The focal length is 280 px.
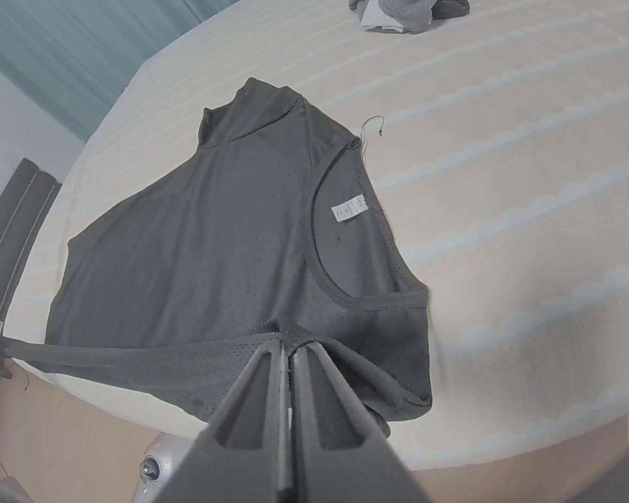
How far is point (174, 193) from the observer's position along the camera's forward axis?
1.277ft

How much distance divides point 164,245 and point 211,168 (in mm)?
131

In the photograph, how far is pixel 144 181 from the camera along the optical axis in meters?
0.465

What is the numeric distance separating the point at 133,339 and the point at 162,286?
0.077m

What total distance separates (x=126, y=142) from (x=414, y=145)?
0.749 metres

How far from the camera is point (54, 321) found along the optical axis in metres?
0.394

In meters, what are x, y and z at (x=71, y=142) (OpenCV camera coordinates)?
(-2.261, -0.931, 1.849)

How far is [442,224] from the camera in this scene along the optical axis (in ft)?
0.750

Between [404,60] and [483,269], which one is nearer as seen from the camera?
[483,269]

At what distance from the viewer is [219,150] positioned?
1.276 feet

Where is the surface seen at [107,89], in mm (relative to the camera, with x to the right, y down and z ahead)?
(-1539, -1157, 1483)

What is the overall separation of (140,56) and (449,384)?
210.8cm

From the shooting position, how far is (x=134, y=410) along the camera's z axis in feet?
0.895

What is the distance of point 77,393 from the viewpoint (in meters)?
0.324

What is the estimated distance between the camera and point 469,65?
274 millimetres

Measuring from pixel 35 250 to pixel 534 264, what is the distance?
111.7 cm

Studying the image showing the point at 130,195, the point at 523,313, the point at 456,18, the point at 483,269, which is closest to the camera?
the point at 523,313

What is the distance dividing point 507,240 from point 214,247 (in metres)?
0.293

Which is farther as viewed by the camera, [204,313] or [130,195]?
[130,195]

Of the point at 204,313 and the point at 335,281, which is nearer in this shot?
the point at 335,281

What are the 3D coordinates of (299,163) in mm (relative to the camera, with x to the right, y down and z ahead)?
(-16, -102, 313)

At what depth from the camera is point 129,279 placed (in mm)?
350

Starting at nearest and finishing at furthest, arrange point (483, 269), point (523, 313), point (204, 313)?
point (523, 313), point (483, 269), point (204, 313)
